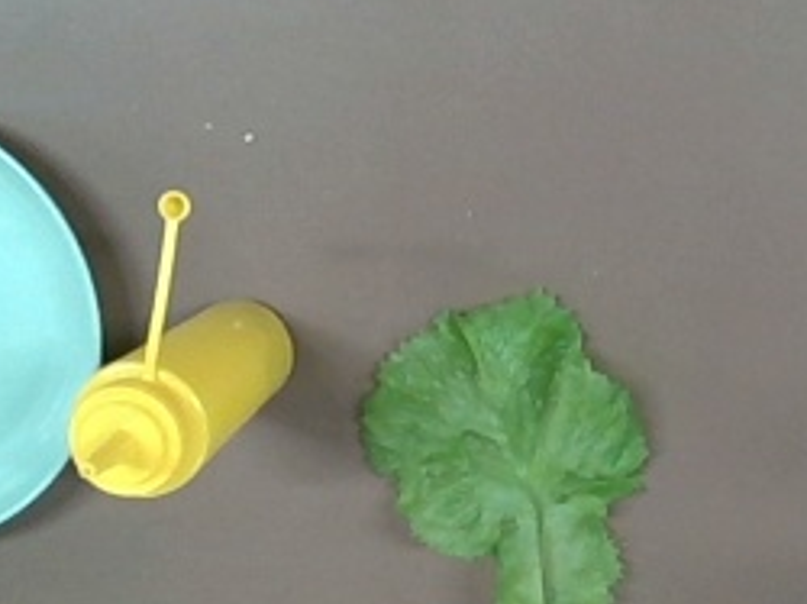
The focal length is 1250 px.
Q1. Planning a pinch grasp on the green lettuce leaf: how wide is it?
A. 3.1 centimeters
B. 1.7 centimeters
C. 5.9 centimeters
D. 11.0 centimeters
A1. D.

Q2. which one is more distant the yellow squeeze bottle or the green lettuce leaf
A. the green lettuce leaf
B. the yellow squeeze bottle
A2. A.

